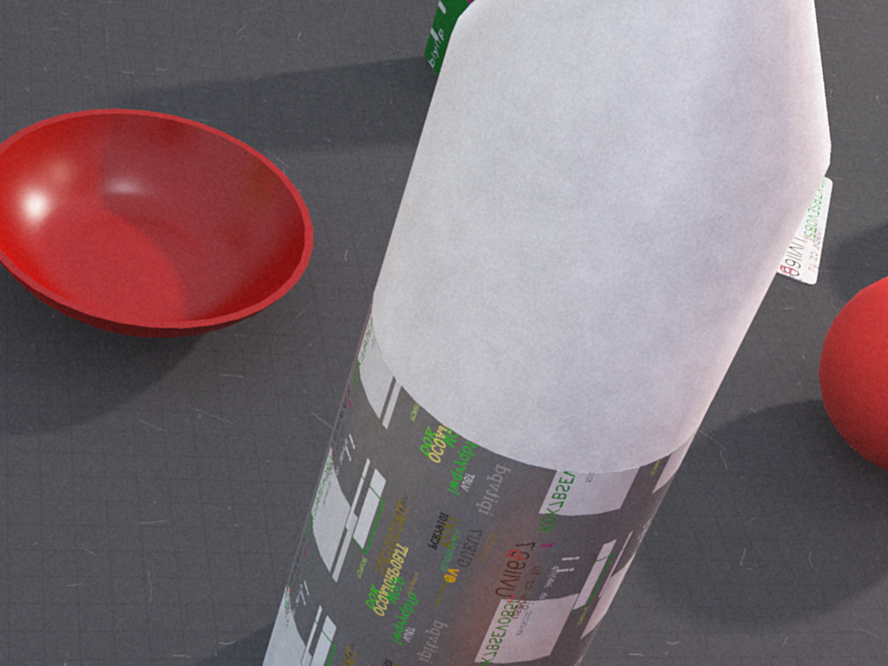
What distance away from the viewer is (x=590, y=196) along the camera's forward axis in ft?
1.142

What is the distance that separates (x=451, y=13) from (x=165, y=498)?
11.83 inches

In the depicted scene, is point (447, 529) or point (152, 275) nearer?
point (447, 529)

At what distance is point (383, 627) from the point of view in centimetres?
44.8

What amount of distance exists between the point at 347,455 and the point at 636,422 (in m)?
0.083

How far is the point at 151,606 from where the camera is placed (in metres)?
0.534

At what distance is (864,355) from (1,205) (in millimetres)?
320

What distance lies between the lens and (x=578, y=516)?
1.350 feet

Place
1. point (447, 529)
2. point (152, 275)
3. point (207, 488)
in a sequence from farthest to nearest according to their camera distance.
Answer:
point (152, 275) > point (207, 488) > point (447, 529)

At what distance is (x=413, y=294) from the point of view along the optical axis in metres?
0.394

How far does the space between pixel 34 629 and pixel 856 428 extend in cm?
30.8

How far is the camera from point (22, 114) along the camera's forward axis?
69.5 centimetres

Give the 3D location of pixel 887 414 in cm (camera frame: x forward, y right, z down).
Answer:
(62.7, 16.2, 3.0)

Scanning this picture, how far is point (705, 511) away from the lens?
0.626 meters

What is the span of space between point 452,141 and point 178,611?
0.741 feet

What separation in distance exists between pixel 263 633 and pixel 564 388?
0.194 m

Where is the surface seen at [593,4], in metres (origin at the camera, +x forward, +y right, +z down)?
(0.344, 0.030, -0.066)

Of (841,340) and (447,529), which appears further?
(841,340)

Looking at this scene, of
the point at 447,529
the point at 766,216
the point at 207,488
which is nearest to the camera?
the point at 766,216

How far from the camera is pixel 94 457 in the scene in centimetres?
57.2

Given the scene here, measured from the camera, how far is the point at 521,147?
0.351m

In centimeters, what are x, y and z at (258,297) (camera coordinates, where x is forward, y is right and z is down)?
(62.7, -6.7, -1.3)

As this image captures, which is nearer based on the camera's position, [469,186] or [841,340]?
[469,186]
